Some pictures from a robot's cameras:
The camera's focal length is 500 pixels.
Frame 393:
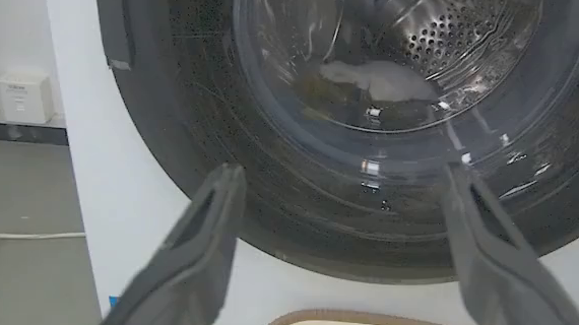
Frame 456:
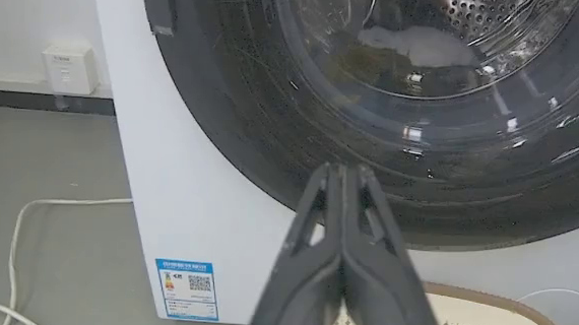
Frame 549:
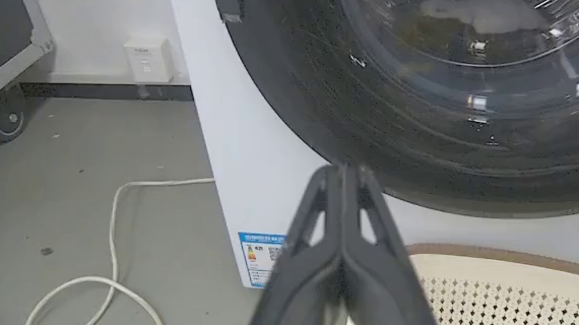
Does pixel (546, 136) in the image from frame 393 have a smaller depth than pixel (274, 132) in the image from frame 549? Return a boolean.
true
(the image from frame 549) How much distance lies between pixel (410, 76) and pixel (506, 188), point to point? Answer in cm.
14.4
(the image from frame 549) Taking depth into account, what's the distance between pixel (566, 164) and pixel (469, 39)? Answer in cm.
14.9
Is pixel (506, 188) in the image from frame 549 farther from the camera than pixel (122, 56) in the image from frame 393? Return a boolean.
true
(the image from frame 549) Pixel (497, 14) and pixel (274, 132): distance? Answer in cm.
25.2
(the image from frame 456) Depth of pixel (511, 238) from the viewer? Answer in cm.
46.5
